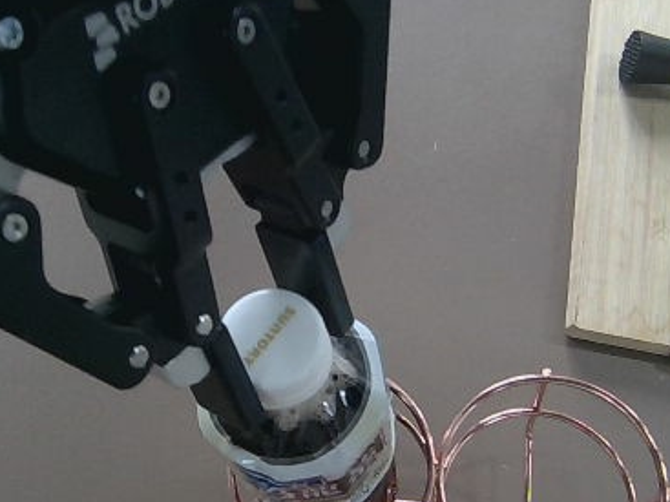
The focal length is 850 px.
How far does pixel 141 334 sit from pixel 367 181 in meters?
0.341

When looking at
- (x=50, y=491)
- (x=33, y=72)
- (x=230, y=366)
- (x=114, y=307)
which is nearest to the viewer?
(x=33, y=72)

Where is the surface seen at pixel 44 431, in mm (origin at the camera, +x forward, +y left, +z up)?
(457, 162, -101)

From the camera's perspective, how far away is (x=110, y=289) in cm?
49.4

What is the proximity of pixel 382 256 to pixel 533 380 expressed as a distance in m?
0.113

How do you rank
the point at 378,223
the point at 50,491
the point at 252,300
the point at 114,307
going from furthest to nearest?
the point at 378,223
the point at 50,491
the point at 252,300
the point at 114,307

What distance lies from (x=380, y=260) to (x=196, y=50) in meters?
0.331

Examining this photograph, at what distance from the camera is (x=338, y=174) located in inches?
9.67

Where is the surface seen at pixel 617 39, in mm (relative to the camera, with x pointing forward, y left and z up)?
(587, -185, 138)

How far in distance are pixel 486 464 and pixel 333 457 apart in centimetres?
20.4

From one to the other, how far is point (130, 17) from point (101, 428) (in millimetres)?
327

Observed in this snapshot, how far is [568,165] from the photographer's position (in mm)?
554

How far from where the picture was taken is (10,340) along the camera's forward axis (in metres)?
0.477

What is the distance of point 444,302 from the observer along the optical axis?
509 millimetres

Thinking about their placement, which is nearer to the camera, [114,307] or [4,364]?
[114,307]

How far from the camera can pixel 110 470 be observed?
0.452 meters

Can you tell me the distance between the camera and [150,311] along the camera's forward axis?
0.216 metres

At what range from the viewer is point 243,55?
198 millimetres

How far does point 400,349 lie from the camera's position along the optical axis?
1.623ft

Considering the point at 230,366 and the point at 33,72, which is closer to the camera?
the point at 33,72

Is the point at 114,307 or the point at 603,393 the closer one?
the point at 114,307

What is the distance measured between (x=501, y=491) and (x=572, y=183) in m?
0.200

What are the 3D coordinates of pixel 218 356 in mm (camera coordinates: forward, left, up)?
(231, 32, -29)
